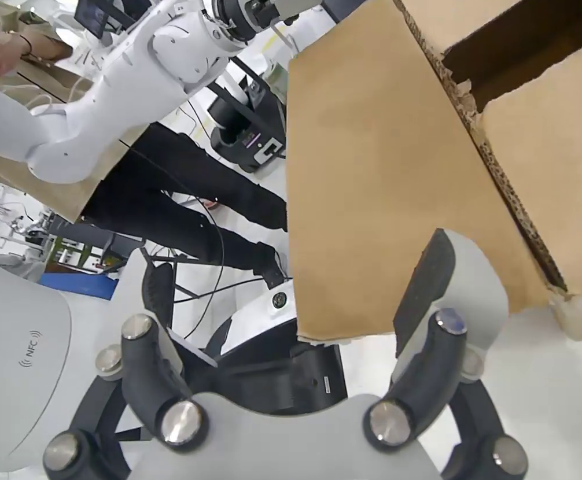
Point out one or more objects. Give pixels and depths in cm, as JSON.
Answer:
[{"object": "white table", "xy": [573, 423], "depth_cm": 19.7}, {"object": "cardboard box", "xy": [573, 146], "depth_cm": 11.4}]

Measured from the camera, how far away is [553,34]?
0.246 meters

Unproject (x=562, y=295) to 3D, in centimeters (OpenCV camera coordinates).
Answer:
(11.1, 2.4, 10.9)

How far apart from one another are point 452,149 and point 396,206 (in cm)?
4.7

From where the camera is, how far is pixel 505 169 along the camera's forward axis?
13.5 cm

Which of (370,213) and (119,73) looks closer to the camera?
(370,213)

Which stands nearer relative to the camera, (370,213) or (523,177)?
(523,177)

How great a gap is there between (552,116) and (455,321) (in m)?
0.126

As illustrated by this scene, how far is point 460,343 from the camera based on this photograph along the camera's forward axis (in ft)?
0.239

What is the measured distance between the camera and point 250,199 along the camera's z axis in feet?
3.362

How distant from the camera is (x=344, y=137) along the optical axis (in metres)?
0.212

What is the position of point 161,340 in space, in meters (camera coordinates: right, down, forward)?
(-0.036, 0.028, 0.081)

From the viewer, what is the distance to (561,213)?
0.373 ft

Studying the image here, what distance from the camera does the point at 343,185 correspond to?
197mm

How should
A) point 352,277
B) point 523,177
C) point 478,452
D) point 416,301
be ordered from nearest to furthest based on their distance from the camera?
point 478,452 → point 416,301 → point 523,177 → point 352,277

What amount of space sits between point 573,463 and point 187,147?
95.4 cm

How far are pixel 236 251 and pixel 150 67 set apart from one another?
783 millimetres

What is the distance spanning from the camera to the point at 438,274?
0.289 ft
